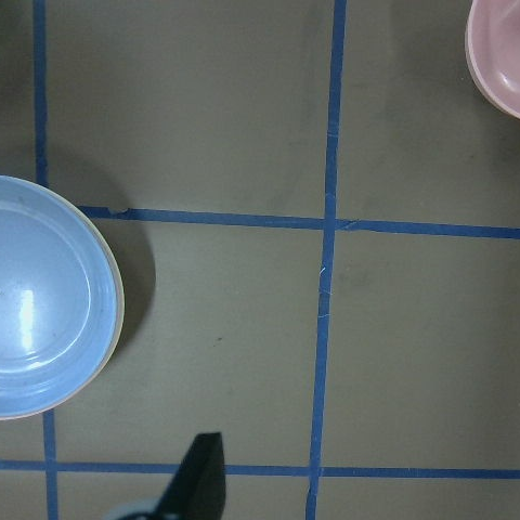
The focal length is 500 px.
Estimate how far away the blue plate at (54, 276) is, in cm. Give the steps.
Physical span ~ 17.6 cm
Edges: (55, 194), (55, 404)
Span in pixels = 404 - 194 = 210 px
Depth = focal length * physical span / span in pixels = 500 * 17.6 / 210 = 41.9 cm
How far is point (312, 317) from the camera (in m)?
0.463
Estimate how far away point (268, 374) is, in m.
0.469
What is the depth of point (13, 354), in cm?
44.2
